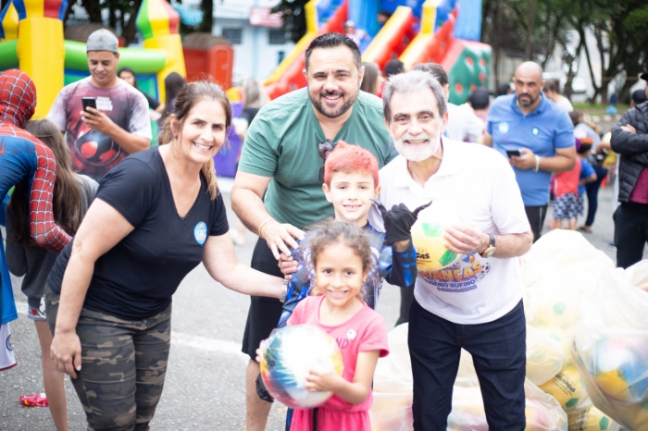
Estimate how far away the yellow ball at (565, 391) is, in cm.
352.1
